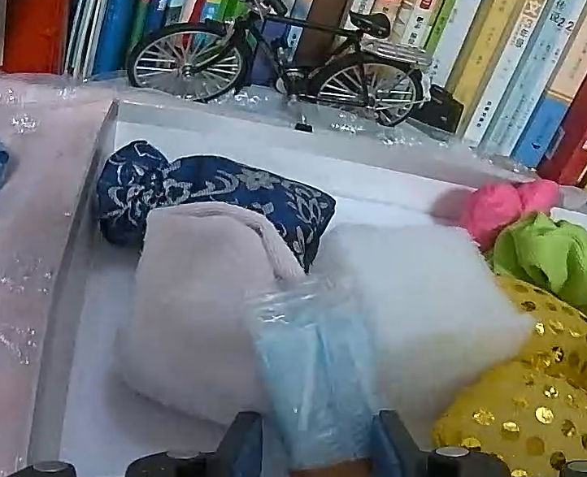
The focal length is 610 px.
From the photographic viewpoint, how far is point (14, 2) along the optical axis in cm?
29.0

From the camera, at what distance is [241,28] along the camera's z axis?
0.319 m

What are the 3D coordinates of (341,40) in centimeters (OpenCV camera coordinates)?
(2.8, -11.9, 35.0)

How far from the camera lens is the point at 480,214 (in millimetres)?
279

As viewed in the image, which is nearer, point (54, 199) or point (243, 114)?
point (54, 199)

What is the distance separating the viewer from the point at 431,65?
1.320 ft

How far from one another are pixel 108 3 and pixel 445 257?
23.9 centimetres

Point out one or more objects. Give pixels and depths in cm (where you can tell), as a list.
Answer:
- model bicycle (276, 52): 35.3 cm
- light-blue face-mask pack (315, 370): 14.8 cm
- pale pink pouch (194, 322): 16.7 cm
- navy patterned pouch (210, 192)
- white tray (57, 354)

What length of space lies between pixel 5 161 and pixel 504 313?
0.206 m

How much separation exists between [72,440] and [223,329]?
0.058m

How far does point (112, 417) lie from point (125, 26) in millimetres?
239

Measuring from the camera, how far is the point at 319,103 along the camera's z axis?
0.366m

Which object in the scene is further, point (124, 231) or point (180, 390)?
point (124, 231)

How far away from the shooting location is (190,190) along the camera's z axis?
0.715 ft

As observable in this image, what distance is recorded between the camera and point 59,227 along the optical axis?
0.234m

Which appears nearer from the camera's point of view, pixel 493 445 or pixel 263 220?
pixel 493 445

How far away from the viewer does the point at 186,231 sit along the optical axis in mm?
178

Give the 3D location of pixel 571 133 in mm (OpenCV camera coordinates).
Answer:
(204, -80, 412)
